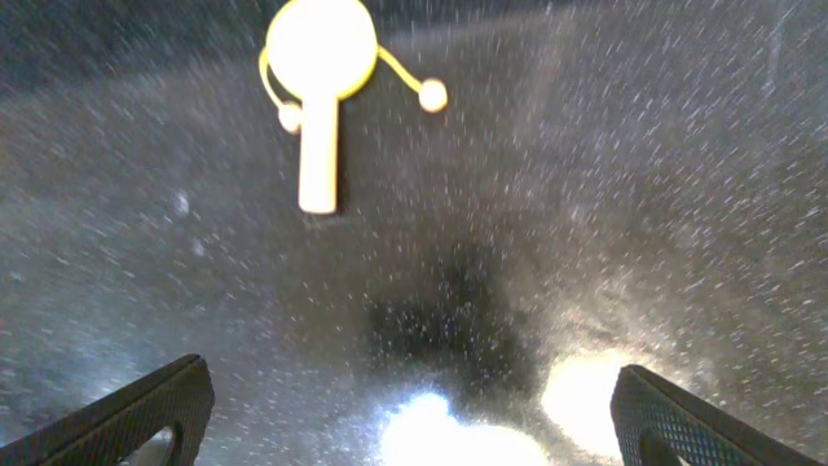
Prompt: Teleop here, how wide is the wooden handle so I can set the jaws (m)?
Response: 0.015

Prompt: Roughly how long would you say the wooden handle is (m)?
Response: 0.051

Prompt: Looking at this photo, what's the depth of the wooden handle (m)?
Response: 0.183

